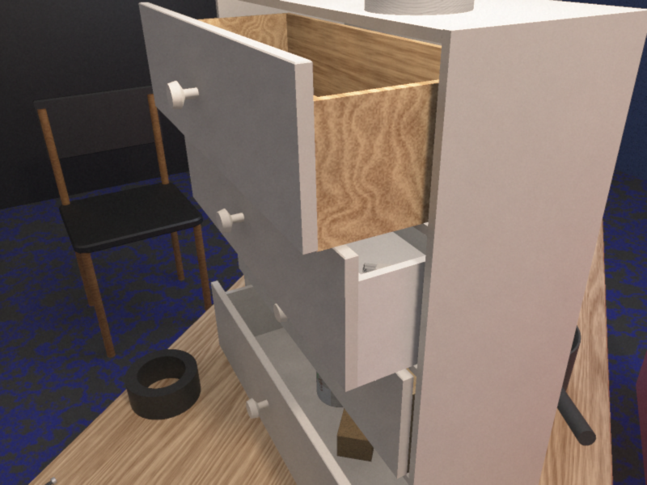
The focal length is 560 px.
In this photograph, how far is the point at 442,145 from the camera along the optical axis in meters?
0.402

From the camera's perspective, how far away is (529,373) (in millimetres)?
585

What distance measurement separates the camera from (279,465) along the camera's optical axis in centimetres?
78.7

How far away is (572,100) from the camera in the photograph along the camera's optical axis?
444 millimetres

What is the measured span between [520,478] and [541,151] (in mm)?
430

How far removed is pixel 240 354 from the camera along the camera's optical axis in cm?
86.9

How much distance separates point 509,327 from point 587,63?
244 millimetres

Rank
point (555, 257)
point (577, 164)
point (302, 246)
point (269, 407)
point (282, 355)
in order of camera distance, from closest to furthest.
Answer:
point (302, 246), point (577, 164), point (555, 257), point (269, 407), point (282, 355)

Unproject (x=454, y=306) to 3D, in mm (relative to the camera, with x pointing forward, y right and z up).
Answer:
(483, 114, -56)

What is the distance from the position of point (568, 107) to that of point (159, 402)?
2.284ft

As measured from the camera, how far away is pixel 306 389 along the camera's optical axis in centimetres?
90.3

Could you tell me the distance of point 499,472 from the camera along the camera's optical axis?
646 millimetres

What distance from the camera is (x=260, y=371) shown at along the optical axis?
30.62 inches

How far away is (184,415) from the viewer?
2.870 ft

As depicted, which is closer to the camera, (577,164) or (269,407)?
(577,164)

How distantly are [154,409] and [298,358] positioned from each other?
251 mm

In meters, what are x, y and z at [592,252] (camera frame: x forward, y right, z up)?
(0.546, 0.263, -0.010)

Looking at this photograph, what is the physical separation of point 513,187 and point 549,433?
361 mm

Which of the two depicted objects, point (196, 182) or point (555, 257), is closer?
point (555, 257)

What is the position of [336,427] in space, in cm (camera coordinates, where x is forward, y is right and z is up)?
(83.1, 1.9, -27.5)

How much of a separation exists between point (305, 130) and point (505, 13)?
0.209 metres

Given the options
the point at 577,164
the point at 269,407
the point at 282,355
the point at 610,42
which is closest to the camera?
the point at 610,42

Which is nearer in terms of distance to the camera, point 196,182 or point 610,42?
point 610,42
